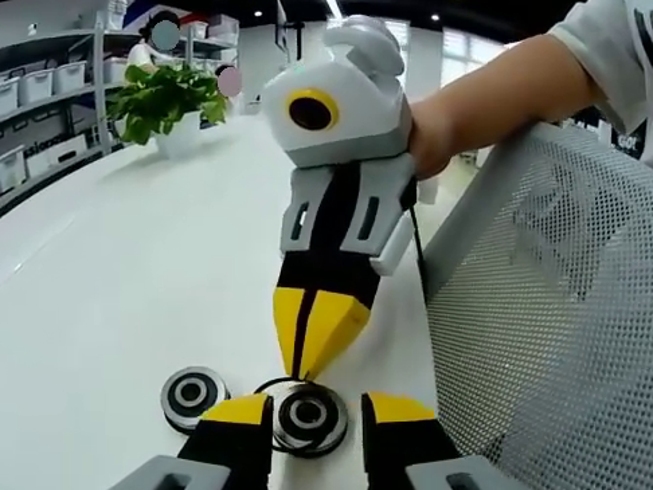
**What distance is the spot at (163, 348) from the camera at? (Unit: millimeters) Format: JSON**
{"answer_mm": 178}

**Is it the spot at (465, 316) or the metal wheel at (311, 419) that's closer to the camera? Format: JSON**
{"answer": "metal wheel at (311, 419)"}

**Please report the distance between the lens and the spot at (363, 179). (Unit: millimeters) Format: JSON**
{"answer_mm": 162}

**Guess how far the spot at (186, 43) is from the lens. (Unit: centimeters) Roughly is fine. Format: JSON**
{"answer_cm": 249}

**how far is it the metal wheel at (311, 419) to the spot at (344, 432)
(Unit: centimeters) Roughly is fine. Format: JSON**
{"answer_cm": 2}

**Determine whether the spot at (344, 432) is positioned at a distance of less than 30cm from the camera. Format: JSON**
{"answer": true}

